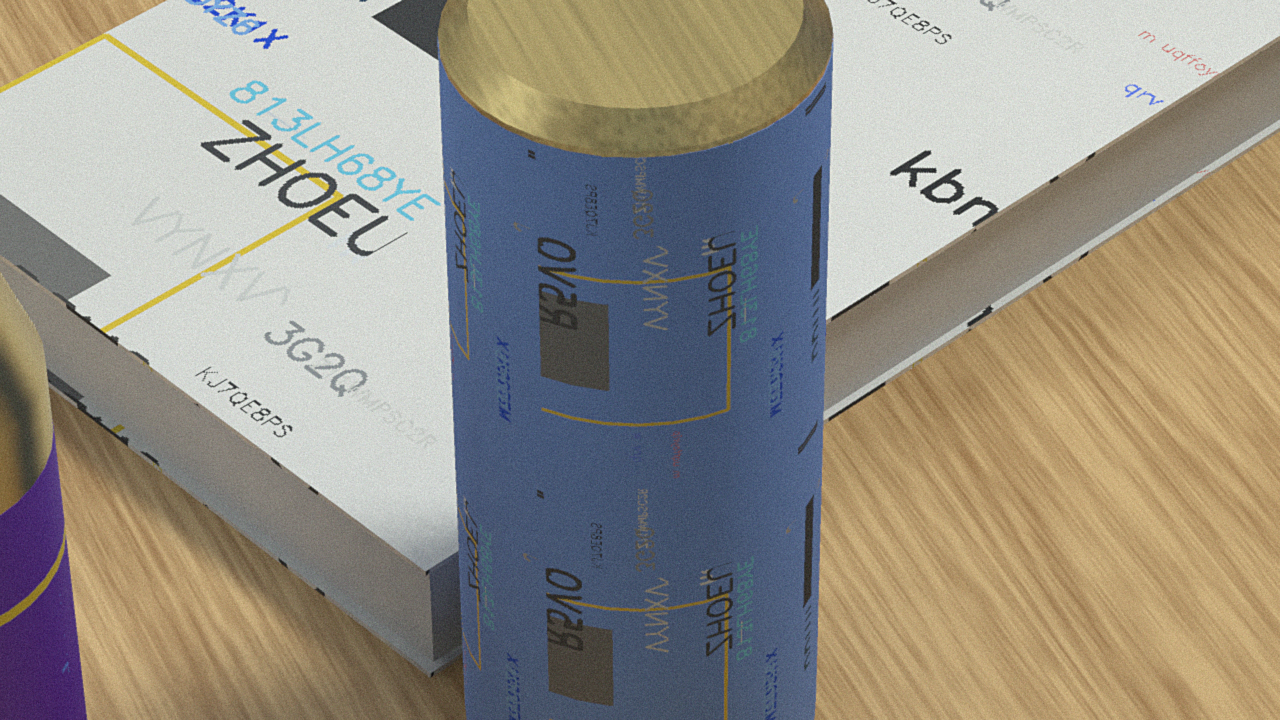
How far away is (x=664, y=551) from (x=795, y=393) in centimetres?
2.9

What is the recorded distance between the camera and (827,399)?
2.504 ft

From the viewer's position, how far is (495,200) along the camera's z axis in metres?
0.622

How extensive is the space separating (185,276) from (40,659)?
0.386ft

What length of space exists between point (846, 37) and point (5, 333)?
0.223 metres

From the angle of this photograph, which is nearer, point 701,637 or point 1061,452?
point 701,637

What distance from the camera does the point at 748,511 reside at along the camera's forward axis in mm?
654

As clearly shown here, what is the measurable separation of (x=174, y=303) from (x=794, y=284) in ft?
0.497

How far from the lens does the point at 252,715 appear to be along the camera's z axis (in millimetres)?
713

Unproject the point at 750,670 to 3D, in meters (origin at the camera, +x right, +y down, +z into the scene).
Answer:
(0.016, 0.045, 0.675)

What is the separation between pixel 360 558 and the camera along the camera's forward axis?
722mm

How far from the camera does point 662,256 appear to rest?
0.618 meters

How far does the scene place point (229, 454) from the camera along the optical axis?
2.424 feet

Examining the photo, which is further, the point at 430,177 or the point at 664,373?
the point at 430,177

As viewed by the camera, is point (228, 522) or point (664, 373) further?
point (228, 522)

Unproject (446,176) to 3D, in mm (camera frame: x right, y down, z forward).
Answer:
(-26, -25, 635)

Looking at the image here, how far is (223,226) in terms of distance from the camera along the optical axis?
0.768m

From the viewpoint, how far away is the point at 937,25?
809mm

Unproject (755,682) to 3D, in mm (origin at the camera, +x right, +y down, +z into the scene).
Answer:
(17, 47, 677)

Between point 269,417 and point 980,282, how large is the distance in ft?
0.414

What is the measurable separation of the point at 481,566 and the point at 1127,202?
17.6 centimetres
